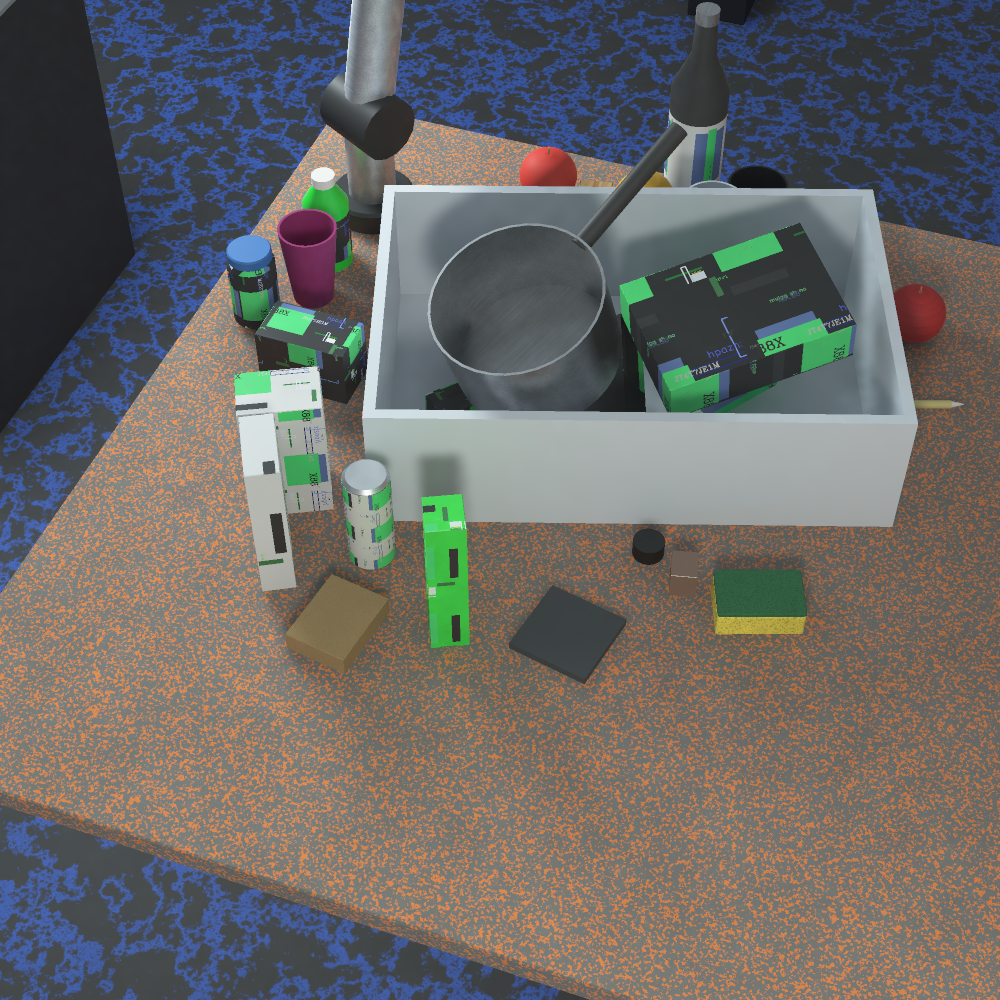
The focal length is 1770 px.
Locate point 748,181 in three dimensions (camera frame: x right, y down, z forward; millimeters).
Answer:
(332, -425, 2365)

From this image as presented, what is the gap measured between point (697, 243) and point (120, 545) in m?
0.804

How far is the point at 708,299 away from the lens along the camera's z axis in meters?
2.016

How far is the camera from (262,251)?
2184 mm

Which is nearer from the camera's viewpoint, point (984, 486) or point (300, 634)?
point (300, 634)

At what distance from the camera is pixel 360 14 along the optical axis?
85.72 inches

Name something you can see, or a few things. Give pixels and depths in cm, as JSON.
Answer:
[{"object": "cup", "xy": [309, 255], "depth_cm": 220.4}, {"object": "pen", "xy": [935, 404], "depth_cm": 215.4}]

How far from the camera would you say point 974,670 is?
190.0cm

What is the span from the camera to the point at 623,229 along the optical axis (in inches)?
87.02

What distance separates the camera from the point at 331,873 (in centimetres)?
173.9

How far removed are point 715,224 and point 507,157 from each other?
0.411 m

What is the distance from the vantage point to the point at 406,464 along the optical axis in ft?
6.464

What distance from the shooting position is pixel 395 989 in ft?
8.578

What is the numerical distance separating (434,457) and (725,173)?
2.118 meters

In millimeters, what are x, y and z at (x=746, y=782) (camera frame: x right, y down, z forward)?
(252, 288, 1808)

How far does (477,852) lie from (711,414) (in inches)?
21.03

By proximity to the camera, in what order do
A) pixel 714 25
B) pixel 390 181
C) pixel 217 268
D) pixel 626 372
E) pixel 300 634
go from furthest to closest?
pixel 217 268 > pixel 390 181 > pixel 714 25 > pixel 626 372 > pixel 300 634

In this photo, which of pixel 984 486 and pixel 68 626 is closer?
pixel 68 626
